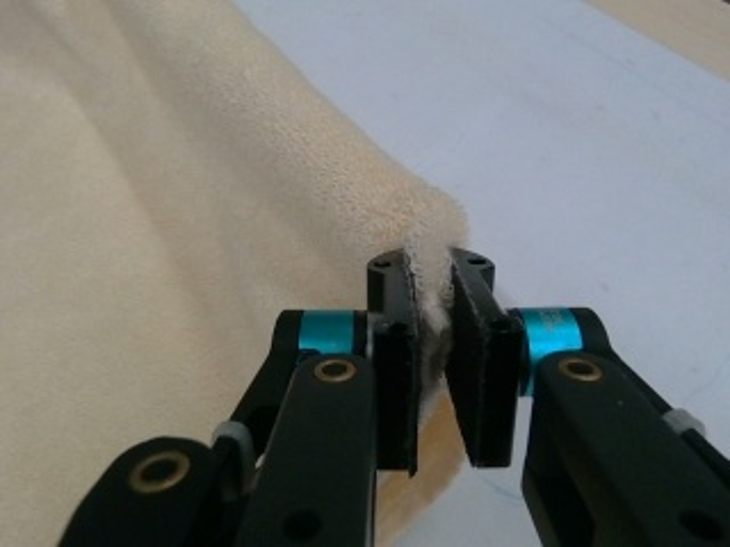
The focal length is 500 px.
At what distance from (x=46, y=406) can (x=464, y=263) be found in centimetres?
16.3

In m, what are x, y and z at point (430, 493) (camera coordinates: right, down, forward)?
(0.020, 0.068, 0.151)

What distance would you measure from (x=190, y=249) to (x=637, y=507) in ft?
0.62

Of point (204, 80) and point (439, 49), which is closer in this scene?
point (204, 80)

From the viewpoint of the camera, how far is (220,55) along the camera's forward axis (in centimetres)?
17.5

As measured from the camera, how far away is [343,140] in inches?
5.84

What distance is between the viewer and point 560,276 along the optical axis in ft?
0.60

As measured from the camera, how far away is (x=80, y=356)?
0.614 feet

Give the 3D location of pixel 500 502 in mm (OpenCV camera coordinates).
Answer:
(41, 70, 150)

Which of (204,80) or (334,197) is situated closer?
(334,197)

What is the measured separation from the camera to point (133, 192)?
22.3cm

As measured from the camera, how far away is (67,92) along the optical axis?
26.1 centimetres

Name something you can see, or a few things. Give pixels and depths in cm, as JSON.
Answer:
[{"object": "towel", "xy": [96, 206], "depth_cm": 22.2}]

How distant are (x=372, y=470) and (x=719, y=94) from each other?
24.8 cm

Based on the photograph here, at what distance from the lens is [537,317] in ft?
0.27

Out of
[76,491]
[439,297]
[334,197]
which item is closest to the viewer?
[439,297]

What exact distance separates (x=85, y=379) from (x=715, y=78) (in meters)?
0.29

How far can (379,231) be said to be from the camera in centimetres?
12.7
